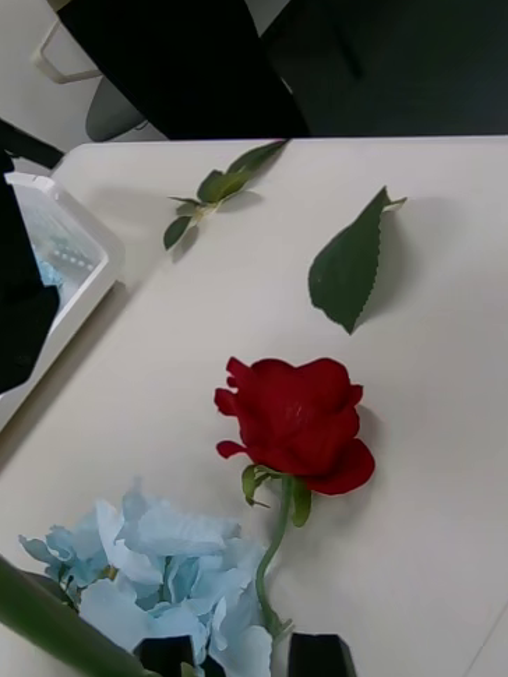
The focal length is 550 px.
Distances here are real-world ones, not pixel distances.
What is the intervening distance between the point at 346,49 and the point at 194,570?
1.996 meters

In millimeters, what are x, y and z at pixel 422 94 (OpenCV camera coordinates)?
(497, -721, 1697)

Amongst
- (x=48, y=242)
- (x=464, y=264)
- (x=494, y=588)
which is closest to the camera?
(x=494, y=588)

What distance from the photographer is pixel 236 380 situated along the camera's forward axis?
31.1 cm

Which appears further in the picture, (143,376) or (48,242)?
(48,242)

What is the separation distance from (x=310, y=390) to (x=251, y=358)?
0.123 metres

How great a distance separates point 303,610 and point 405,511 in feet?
0.244

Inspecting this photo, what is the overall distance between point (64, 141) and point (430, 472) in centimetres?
218.0

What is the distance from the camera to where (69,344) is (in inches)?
22.40

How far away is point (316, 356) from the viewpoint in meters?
0.374

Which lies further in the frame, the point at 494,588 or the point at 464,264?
the point at 464,264

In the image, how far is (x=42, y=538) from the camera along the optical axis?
0.422 metres

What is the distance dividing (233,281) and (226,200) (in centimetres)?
12.0

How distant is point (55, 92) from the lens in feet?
6.699

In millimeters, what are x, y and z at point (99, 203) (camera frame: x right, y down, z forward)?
(-204, -178, 729)

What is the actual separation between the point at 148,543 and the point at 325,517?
0.099 metres

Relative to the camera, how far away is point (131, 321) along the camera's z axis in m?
0.526

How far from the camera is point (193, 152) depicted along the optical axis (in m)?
0.654

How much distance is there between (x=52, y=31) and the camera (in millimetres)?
1868

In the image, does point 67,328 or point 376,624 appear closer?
point 376,624

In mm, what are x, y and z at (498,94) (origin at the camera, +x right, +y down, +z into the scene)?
(642, -639, 1510)

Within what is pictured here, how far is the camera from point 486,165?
15.24 inches

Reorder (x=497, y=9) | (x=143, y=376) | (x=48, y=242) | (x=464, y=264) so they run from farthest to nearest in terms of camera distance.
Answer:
1. (x=497, y=9)
2. (x=48, y=242)
3. (x=143, y=376)
4. (x=464, y=264)
